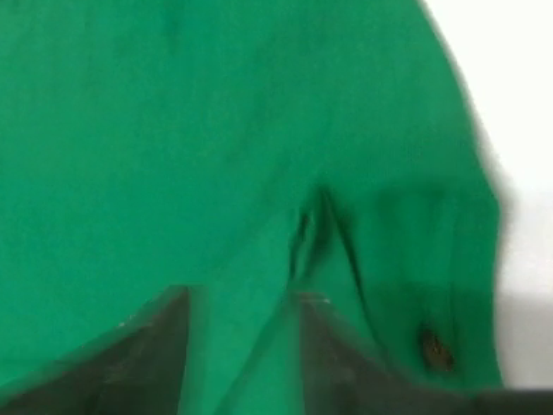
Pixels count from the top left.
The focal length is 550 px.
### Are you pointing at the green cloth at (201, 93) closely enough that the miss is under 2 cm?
no

